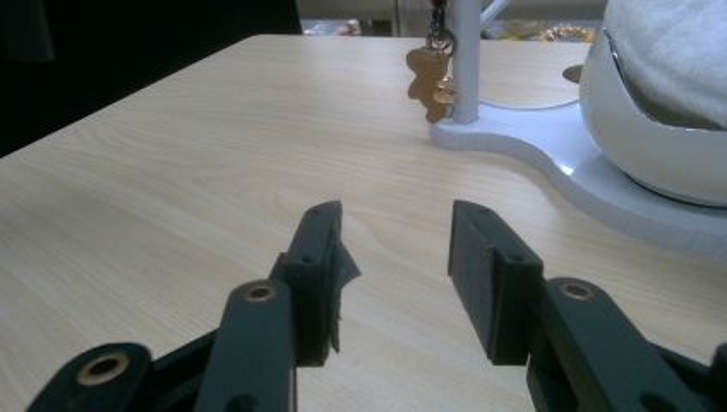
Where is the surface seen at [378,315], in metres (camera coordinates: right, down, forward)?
(0.008, 0.056, 0.191)

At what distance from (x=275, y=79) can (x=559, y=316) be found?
479mm

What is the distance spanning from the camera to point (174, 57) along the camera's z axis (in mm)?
995

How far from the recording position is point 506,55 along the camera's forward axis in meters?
0.419

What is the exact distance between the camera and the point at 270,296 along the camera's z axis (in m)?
0.066

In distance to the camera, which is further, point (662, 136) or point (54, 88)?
point (54, 88)

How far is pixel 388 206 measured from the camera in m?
0.254

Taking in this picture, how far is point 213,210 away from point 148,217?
0.056 metres

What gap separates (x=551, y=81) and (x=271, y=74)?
1.112 feet

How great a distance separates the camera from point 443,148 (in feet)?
0.970

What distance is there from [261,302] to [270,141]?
0.310m

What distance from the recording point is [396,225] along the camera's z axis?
0.238 m

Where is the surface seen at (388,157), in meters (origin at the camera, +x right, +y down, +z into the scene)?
(0.020, -0.039, 0.301)

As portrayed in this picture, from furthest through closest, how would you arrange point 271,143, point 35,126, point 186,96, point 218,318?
point 35,126 > point 186,96 > point 271,143 > point 218,318

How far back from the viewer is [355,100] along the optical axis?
0.393m

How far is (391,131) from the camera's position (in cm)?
33.0

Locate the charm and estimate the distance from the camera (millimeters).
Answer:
(431,79), 275 millimeters

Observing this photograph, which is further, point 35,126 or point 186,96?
point 35,126
